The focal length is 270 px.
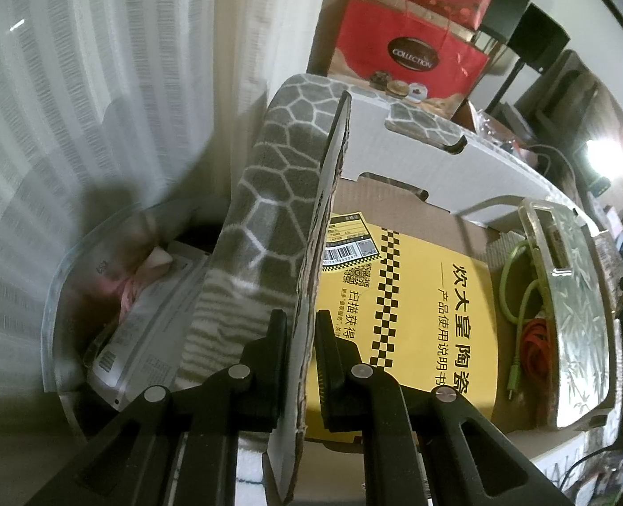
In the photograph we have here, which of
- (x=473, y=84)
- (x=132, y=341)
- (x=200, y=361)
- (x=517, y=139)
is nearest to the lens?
(x=200, y=361)

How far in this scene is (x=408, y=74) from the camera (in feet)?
1.55

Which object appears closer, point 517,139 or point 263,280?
point 263,280

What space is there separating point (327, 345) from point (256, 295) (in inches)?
2.56

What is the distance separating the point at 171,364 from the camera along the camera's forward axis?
35.5cm

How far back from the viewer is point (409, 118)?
0.776ft

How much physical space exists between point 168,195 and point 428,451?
0.43m

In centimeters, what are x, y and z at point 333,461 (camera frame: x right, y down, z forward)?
(1.1, 9.5, 9.8)

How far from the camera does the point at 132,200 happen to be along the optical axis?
0.31 metres

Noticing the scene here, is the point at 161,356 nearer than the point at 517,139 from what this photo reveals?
Yes

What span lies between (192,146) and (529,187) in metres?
0.37

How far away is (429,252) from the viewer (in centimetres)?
16.4

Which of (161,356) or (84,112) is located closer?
(84,112)

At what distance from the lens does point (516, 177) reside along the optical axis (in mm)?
146

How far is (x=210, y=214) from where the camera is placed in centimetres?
48.0

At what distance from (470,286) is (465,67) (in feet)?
1.78

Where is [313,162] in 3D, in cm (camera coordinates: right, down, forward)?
(0.2, -6.5, 19.1)

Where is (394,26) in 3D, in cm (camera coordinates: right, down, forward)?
(16.2, -43.1, 37.4)

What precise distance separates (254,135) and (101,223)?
0.23 metres

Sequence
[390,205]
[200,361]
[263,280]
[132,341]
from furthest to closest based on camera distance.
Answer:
[132,341], [390,205], [263,280], [200,361]

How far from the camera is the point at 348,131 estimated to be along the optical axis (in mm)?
145

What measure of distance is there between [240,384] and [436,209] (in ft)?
0.57

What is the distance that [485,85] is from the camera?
75.9 centimetres
